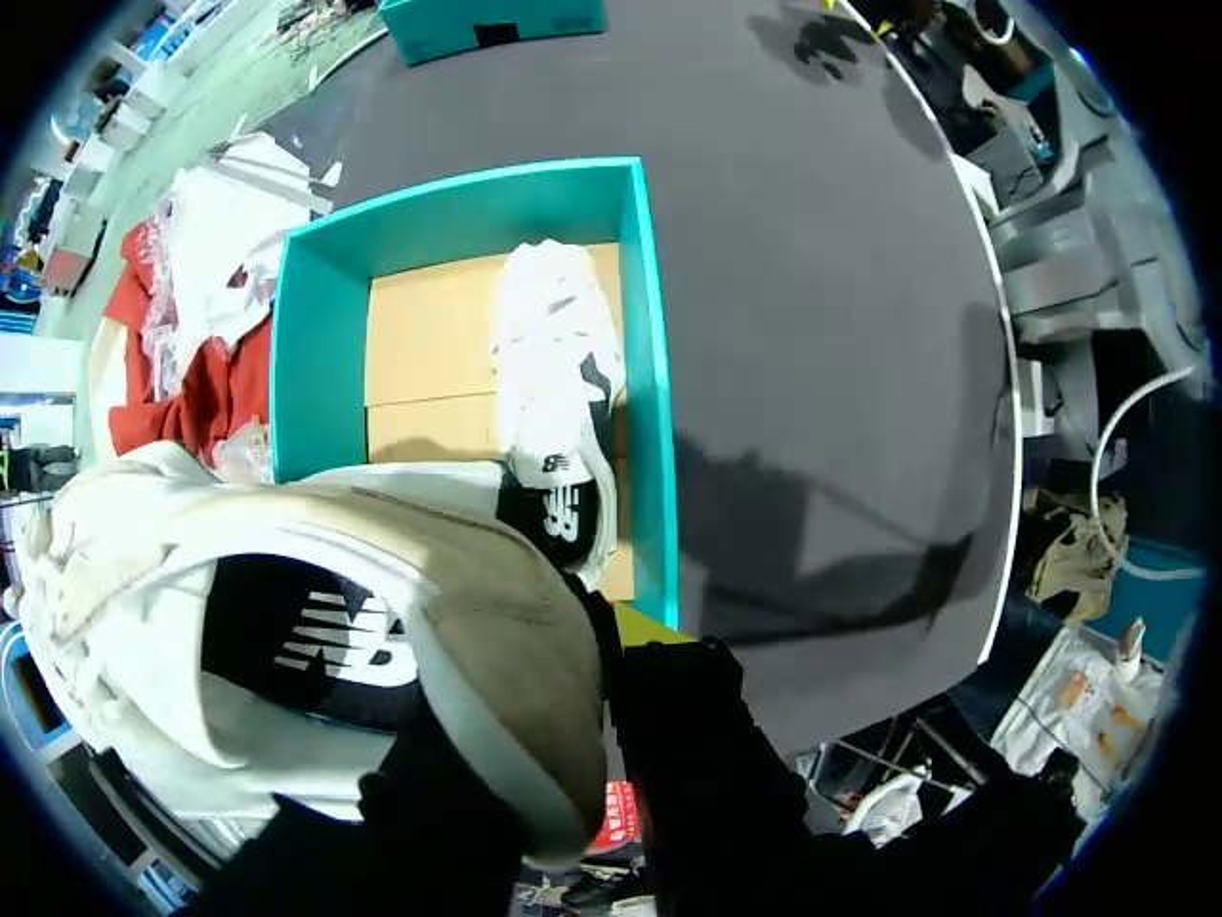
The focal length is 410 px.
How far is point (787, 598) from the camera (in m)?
0.385
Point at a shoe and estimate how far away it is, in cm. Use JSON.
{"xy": [558, 354], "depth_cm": 28.3}
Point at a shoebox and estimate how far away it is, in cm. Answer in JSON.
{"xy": [384, 377], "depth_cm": 36.9}
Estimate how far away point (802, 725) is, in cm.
39.4
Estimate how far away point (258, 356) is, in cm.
110.3
